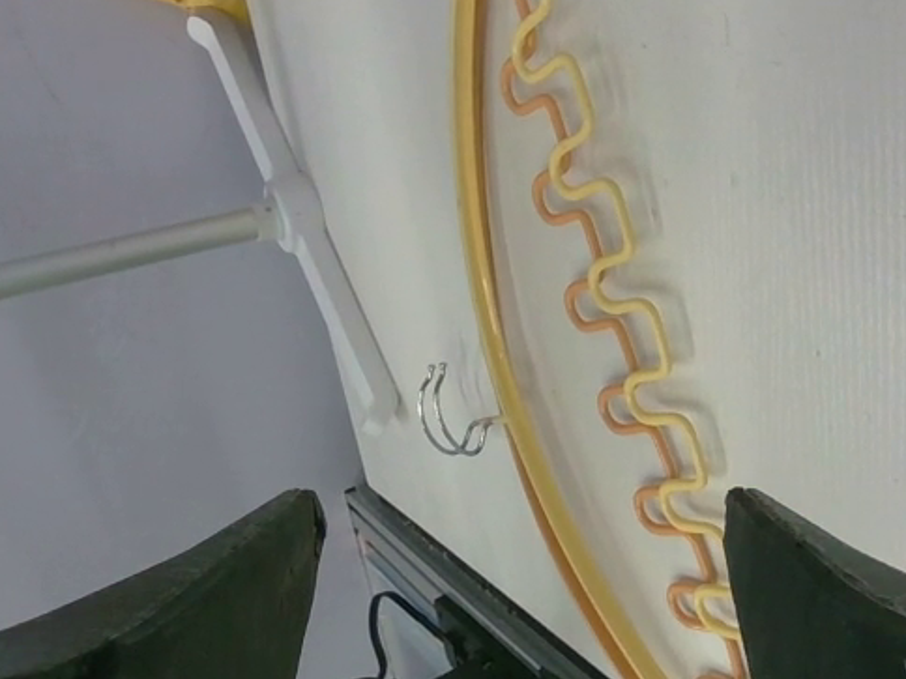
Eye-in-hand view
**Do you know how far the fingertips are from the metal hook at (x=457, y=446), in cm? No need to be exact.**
38 cm

